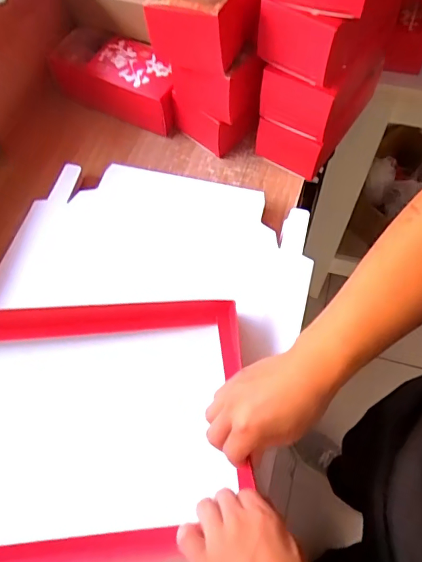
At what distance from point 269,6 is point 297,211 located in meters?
0.219

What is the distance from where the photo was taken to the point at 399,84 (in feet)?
2.227

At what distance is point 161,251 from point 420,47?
18.57 inches

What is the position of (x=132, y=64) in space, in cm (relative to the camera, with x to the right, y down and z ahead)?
(-10.7, -29.5, 59.9)

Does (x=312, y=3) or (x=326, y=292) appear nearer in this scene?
(x=312, y=3)

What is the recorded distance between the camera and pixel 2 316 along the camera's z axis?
42.5cm

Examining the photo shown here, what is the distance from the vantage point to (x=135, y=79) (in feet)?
1.928

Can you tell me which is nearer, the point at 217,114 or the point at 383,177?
the point at 217,114

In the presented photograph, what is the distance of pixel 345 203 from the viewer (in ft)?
3.582

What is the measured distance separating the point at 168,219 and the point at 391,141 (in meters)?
0.816

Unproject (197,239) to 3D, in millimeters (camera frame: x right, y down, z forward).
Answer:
(-17, -53, 565)

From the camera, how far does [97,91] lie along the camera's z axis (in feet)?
2.040

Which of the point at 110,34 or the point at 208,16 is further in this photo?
the point at 110,34

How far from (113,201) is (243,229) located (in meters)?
0.172

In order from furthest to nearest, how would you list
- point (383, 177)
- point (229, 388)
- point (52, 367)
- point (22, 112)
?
point (383, 177)
point (22, 112)
point (52, 367)
point (229, 388)

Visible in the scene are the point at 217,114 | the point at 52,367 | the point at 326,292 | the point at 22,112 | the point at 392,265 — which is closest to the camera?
the point at 392,265

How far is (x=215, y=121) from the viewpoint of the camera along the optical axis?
0.558 meters

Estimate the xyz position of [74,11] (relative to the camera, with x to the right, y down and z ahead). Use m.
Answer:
(-0.192, -0.378, 0.618)

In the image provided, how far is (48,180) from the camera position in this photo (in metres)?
0.608

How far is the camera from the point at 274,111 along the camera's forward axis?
535 millimetres

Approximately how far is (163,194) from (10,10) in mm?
335

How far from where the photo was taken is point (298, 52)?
46.5 centimetres

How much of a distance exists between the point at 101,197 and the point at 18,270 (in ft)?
0.455
